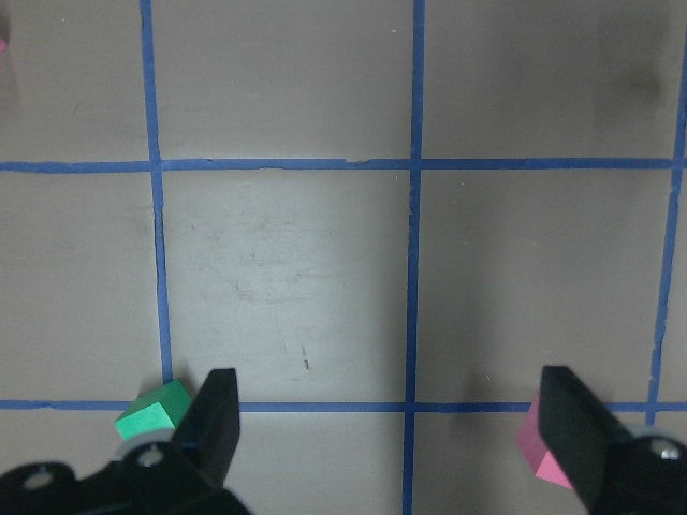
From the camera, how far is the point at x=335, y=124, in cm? The distance from the camera to the point at x=335, y=124 is 45.3 centimeters.
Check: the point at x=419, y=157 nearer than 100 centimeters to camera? yes
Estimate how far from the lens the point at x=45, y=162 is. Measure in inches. The point at x=45, y=162 has a depth from the camera of 18.1 inches.
